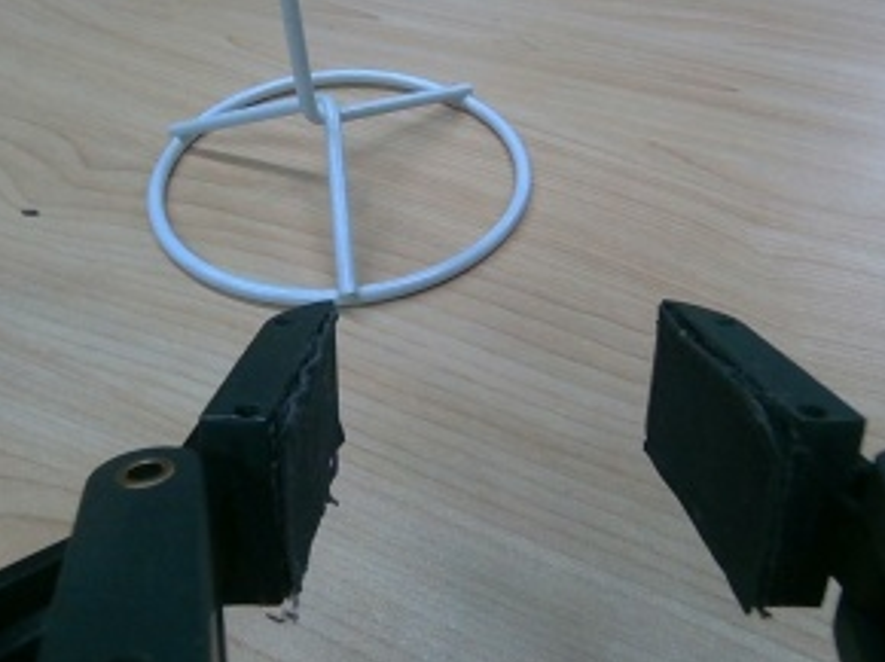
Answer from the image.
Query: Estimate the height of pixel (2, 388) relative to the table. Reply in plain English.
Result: It's 0.0cm up.
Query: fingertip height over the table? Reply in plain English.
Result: The drop is 5.8cm.
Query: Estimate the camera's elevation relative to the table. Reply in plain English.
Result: The camera is at 14.5cm.
